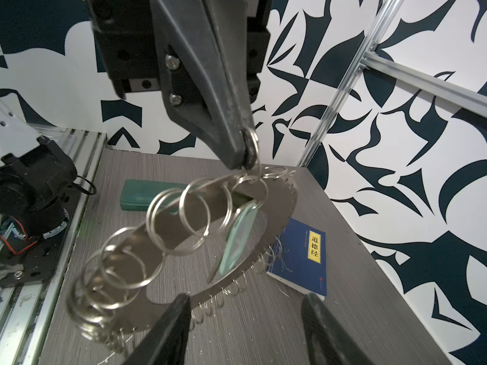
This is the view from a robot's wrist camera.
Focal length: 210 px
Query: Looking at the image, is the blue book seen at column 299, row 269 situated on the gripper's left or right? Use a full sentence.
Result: Horizontally, the blue book seen at column 299, row 269 is offset from the gripper to the right.
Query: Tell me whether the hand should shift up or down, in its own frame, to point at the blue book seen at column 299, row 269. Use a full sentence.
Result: In the gripper's own frame, the vertical direction toward the blue book seen at column 299, row 269 is down.
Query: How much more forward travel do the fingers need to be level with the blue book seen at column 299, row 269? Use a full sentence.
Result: In the gripper's forward direction, the gap from the tips to the blue book seen at column 299, row 269 measures 26.8 centimeters.
